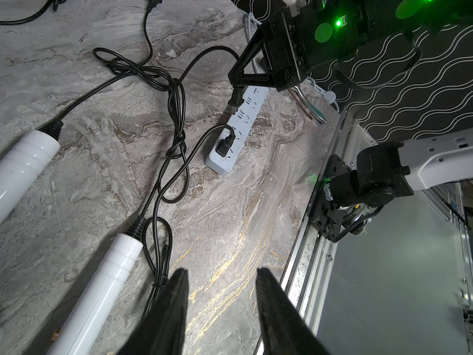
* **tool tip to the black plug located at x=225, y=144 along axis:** 24.2 centimetres
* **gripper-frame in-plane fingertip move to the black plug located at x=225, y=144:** 0.2 centimetres to the right and 2.8 centimetres down
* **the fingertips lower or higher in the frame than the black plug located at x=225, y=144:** lower
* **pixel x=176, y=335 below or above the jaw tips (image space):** below
